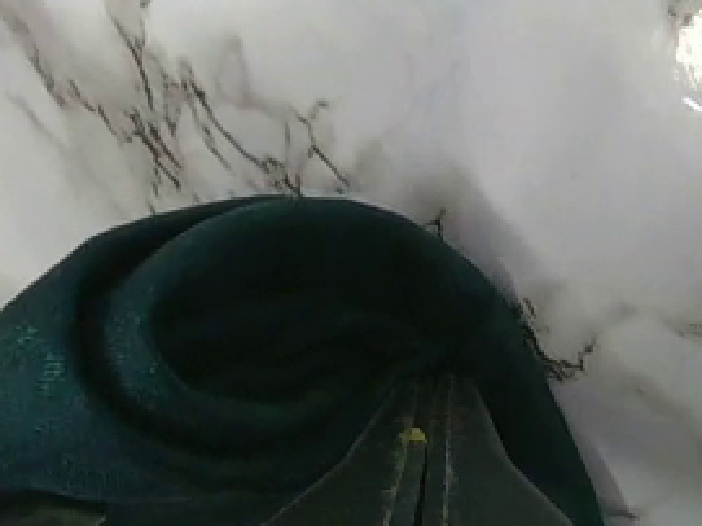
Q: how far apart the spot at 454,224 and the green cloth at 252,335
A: ~35 millimeters
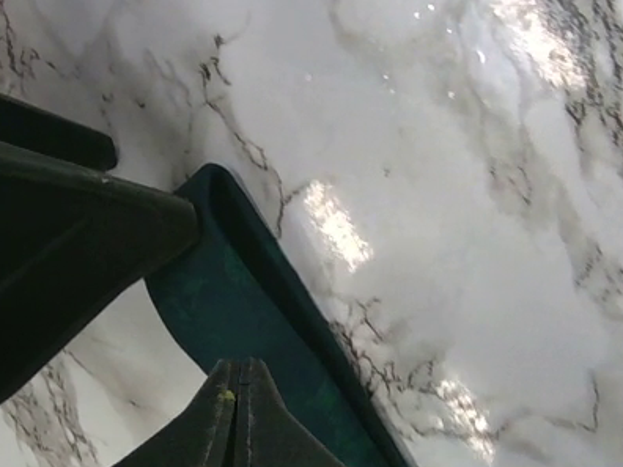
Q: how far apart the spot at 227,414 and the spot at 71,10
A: ~169 millimeters
